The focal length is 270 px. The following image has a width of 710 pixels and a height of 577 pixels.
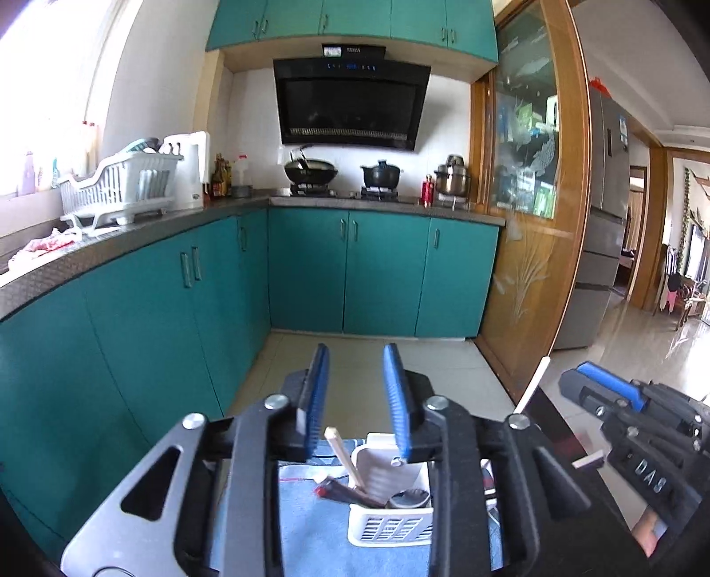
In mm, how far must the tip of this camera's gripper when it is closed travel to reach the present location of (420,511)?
161

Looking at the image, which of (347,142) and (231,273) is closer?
(231,273)

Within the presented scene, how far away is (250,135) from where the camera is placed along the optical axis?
1.64 meters

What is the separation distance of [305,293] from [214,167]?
925mm

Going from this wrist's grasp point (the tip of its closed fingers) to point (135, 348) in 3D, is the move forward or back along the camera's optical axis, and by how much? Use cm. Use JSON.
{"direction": "forward", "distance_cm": 30.2}

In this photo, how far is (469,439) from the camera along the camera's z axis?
0.201ft

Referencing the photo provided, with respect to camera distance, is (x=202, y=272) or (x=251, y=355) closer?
(x=202, y=272)

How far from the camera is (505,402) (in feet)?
3.65

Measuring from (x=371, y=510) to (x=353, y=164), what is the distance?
1.85 meters

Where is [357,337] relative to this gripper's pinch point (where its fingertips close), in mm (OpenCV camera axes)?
(16, 291, 1471)

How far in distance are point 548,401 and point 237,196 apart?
2.05 metres

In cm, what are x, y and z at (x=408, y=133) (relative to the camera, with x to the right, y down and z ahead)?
(35.3, -97.4, 158.2)

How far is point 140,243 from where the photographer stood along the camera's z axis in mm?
446

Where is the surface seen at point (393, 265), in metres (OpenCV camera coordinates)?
(0.204, -0.089, 1.450)

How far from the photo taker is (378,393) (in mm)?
1183

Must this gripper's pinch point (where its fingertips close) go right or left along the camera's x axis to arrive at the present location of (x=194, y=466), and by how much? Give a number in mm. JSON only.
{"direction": "left", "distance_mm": 41}

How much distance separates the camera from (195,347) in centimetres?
70.6

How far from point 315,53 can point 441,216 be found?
1.34 metres

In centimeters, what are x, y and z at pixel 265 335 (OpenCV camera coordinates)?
(-49.7, 29.7, 143.9)

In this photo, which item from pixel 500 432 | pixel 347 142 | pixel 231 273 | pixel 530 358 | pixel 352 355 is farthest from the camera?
pixel 347 142

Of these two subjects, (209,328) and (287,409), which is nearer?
(287,409)

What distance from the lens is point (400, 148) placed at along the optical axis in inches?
65.02

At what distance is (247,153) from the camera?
1686mm

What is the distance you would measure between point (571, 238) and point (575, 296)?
2.614 feet

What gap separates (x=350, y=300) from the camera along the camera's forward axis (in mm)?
1516

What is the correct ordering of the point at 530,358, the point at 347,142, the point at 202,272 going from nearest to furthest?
the point at 202,272 → the point at 530,358 → the point at 347,142

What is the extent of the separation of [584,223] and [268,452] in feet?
3.78
